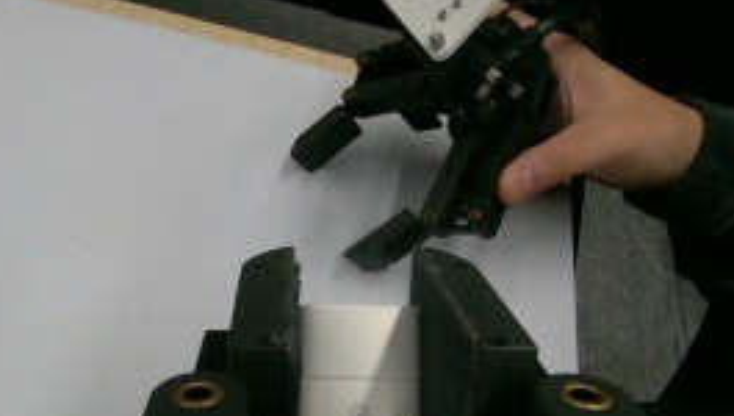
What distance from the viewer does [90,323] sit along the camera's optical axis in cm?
26.5

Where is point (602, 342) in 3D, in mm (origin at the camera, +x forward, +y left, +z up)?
(1122, -423, -246)

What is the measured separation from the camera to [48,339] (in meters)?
0.255

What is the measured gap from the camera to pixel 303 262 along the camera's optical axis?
1.034ft

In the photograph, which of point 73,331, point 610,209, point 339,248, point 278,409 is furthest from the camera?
point 610,209

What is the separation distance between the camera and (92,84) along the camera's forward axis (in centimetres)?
37.7

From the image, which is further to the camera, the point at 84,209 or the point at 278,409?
the point at 84,209

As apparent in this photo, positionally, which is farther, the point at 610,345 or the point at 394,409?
the point at 610,345

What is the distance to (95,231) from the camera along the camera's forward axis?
30.0 cm

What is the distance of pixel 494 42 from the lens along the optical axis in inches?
10.41

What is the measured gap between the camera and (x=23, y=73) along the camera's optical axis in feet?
1.222

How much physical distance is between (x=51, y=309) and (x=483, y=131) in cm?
22.1

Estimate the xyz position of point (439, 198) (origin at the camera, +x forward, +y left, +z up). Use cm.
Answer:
(29.2, -3.3, 0.4)

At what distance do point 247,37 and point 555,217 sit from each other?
0.249 m

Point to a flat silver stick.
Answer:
(353,403)

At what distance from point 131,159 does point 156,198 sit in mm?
34

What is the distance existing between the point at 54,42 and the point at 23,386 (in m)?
0.256

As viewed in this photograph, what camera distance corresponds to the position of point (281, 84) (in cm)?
41.3
